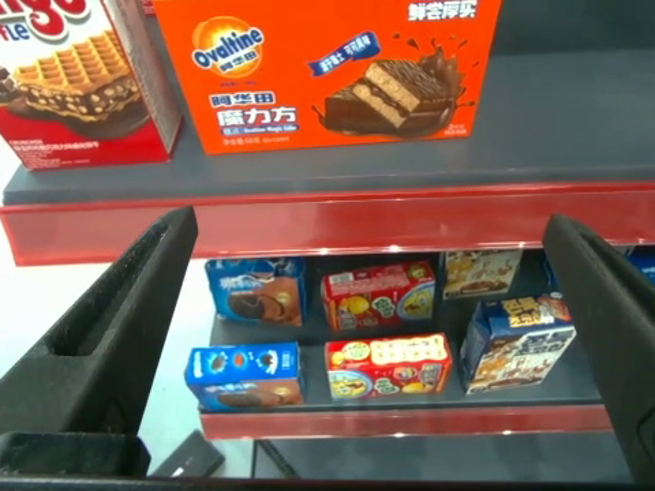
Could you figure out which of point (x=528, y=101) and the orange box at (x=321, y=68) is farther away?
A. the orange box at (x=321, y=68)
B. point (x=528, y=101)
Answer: B
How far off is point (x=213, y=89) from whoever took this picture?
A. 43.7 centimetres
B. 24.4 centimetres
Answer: B
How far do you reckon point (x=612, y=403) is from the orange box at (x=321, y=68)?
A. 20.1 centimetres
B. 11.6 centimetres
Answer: A
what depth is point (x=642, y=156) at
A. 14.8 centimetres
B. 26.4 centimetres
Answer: B
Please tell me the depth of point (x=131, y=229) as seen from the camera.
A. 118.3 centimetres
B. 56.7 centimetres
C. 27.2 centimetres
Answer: C
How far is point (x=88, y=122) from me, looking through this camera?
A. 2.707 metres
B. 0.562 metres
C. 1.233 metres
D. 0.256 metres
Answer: D
